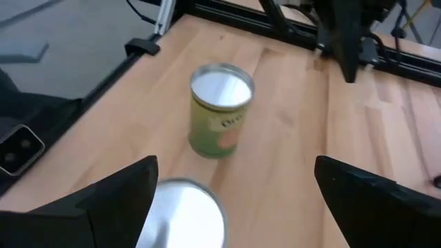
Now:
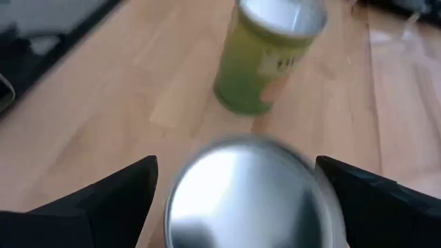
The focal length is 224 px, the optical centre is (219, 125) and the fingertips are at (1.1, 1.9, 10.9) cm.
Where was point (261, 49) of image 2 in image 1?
[208, 116]
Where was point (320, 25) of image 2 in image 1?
[251, 94]
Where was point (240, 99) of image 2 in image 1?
[204, 146]
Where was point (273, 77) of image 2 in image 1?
[224, 131]
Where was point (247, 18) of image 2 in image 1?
[194, 97]
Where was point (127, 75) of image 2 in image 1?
[124, 128]
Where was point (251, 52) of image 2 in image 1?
[203, 116]
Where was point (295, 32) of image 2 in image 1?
[226, 105]
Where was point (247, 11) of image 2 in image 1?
[195, 92]
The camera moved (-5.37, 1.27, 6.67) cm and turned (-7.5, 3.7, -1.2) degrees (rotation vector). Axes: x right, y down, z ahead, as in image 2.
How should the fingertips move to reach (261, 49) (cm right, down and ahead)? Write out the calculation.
Same point in image 1: (208, 116)
Lens distortion: small
Without the rotation = (208, 116) rotated by (7.5, -3.7, 1.2) degrees = (194, 86)
Disparity in x = 194 - 261 = -67 px
Pixels from centre = 194 - 219 = -25 px
Depth = (focal length * move right - pixels from centre * move ahead) / disparity = (224 * (-5.37) - (-25) * 6.67) / (-67) = (-1202.88 - (-166.75)) / (-67) = -1036.13 / (-67) = 15.5 cm
Right of the camera = (x - centre x) * depth / focal length = (261 - 219) * 15.5 / 224 = 2.9 cm
Down from the camera = (y - centre y) * depth / focal length = (49 - 125) * 15.5 / 224 = -5.3 cm
From the fingertips = (right, down, depth) - fingertips = (2.9, -5.3, 15.5) - (1.1, 1.9, 10.9) = (1.8, -7.2, 4.6) cm
Is that point where the fingertips would close? no
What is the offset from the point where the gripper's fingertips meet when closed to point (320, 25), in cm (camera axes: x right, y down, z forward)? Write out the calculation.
Same point in image 1: (251, 94)
Lens distortion: small
Without the rotation = (251, 94) rotated by (7.5, -3.7, 1.2) degrees = (238, 64)
Disparity in x = 238 - 320 = -82 px
Pixels from centre = 238 - 219 = 19 px
Depth = (focal length * move right - pixels from centre * move ahead) / disparity = (224 * (-5.37) - 19 * 6.67) / (-82) = (-1202.88 - 126.73) / (-82) = -1329.61 / (-82) = 16.2 cm
Right of the camera = (x - centre x) * depth / focal length = (320 - 219) * 16.2 / 224 = 7.3 cm
Down from the camera = (y - centre y) * depth / focal length = (25 - 125) * 16.2 / 224 = -7.2 cm
From the fingertips = (right, down, depth) - fingertips = (7.3, -7.2, 16.2) - (1.1, 1.9, 10.9) = (6.2, -9.1, 5.3) cm
Is that point where the fingertips would close? no
